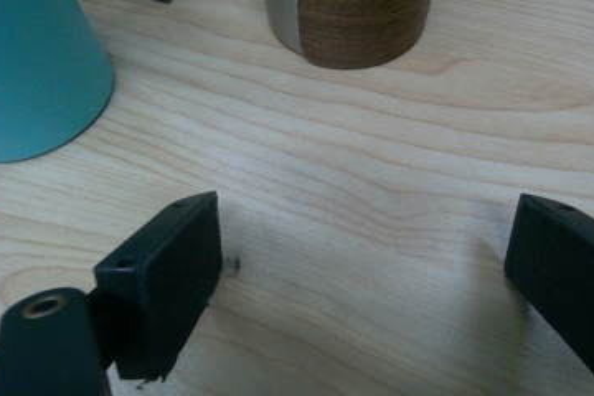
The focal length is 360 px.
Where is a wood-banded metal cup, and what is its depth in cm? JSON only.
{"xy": [353, 28], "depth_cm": 12.2}
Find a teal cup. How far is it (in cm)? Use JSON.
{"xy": [28, 75], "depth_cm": 10.4}
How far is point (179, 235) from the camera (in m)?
0.070
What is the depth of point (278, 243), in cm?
10.7
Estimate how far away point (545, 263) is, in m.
0.077
